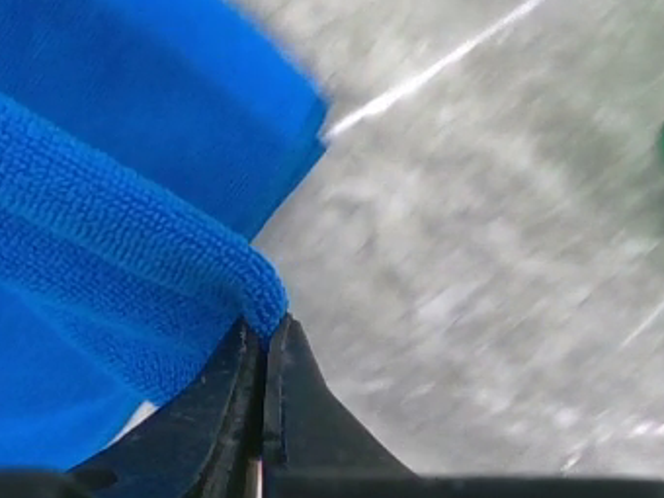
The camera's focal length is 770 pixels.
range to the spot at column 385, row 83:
229 mm
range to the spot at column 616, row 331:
279 mm
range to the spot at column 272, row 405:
100 mm
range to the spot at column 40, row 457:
220 mm
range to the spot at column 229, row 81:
209 mm
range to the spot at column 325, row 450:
85 mm
